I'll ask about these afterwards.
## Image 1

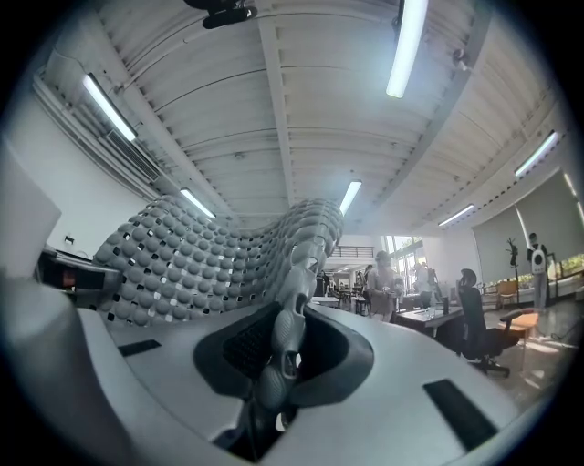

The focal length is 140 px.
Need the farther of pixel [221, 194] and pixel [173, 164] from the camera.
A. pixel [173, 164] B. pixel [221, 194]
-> B. pixel [221, 194]
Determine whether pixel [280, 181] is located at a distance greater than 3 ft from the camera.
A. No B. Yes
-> B. Yes
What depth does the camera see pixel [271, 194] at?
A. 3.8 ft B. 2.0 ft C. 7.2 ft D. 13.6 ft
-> C. 7.2 ft
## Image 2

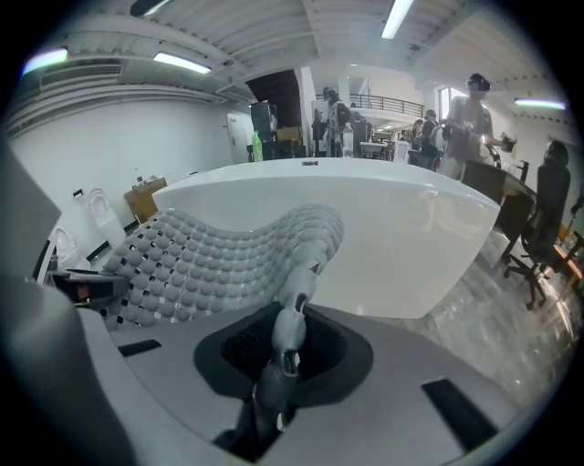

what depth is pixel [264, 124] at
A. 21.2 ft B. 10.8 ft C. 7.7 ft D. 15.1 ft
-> C. 7.7 ft
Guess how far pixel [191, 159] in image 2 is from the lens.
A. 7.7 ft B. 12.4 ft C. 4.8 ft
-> A. 7.7 ft
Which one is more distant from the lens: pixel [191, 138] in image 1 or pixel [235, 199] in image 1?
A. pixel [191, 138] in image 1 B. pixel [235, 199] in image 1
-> B. pixel [235, 199] in image 1
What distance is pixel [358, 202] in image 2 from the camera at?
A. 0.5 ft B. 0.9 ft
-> B. 0.9 ft
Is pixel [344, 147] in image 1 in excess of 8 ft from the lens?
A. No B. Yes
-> A. No
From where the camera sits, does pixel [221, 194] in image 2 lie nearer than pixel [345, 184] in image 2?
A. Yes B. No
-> B. No
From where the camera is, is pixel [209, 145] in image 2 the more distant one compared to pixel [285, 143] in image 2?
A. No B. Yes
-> B. Yes
